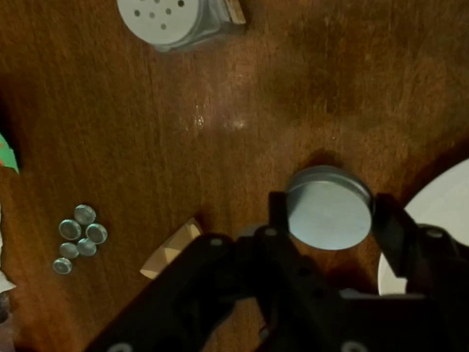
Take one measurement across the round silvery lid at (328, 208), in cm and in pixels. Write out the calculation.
Actual span ≈ 4.1 cm
Opposite edges: (328, 165), (328, 250)
Span in the image = 250 − 165 = 85 px
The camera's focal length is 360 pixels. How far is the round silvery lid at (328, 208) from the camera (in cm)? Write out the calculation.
Depth = focal length × actual span / span in the image = 360 × 4.1 / 85 = 17.4 cm
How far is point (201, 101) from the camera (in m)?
0.29
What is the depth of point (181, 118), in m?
0.29
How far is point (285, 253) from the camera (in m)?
0.11
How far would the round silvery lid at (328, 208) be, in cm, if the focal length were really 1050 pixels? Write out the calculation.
Depth = focal length × actual span / span in the image = 1050 × 4.1 / 85 = 50.6 cm
